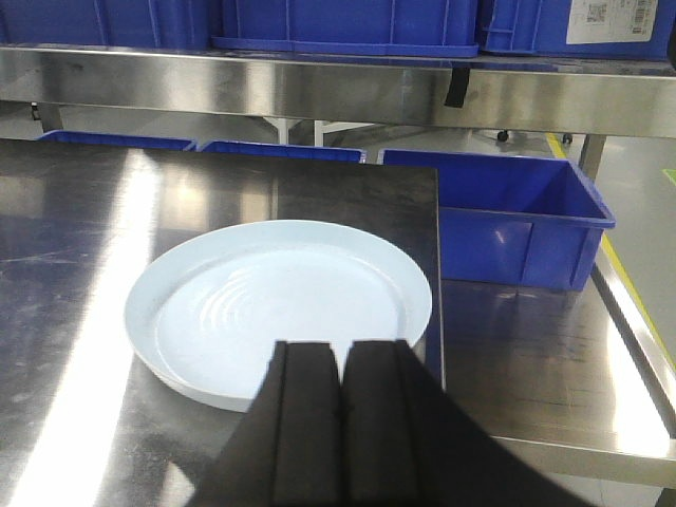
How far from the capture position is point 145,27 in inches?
24.84

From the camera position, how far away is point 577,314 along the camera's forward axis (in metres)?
1.04

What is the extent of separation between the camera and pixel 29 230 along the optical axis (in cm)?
43.2

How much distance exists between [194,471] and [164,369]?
6.7 centimetres

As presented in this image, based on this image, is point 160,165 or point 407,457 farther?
point 160,165

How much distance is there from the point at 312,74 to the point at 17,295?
33.4 cm

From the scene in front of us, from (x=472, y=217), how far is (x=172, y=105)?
645 mm

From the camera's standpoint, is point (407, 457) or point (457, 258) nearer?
point (407, 457)

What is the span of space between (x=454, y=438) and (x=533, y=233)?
1000mm

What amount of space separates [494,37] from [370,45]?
0.531ft

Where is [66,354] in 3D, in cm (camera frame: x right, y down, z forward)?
(-15.6, 6.7, 30.4)

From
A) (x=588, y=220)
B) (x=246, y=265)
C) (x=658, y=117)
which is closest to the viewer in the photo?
(x=246, y=265)

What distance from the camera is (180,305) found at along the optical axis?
34.1cm

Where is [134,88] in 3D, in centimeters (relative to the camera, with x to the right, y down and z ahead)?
(-22.5, -16.5, 58.3)

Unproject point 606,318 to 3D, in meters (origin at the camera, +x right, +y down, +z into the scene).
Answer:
(0.523, 0.158, 1.035)

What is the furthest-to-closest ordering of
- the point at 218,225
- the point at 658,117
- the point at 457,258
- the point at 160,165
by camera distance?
the point at 457,258 → the point at 160,165 → the point at 658,117 → the point at 218,225

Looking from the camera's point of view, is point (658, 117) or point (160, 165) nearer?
point (658, 117)

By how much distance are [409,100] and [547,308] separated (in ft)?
2.22

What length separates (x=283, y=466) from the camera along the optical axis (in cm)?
7.7

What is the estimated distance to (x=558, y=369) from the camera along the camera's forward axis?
0.92 metres

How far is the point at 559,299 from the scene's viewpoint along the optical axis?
106.7 centimetres

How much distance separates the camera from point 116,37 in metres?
0.64

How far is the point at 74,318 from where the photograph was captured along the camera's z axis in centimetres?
33.4
